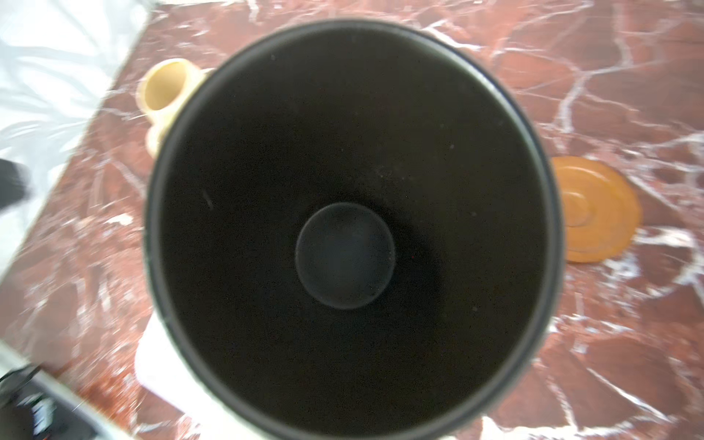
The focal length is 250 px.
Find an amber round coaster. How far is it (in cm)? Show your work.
Location: (600, 200)
Edge pixels: (593, 160), (607, 257)
Apparent size = sqrt((607 - 593)^2 + (257 - 160)^2) = 98 px
Physical size ≈ 9.8 cm
Depth = focal length * physical size / apparent size = 250 * 9.8 / 98 = 25.0 cm
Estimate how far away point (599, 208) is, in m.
0.254
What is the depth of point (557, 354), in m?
0.237
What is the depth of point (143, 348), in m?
0.333
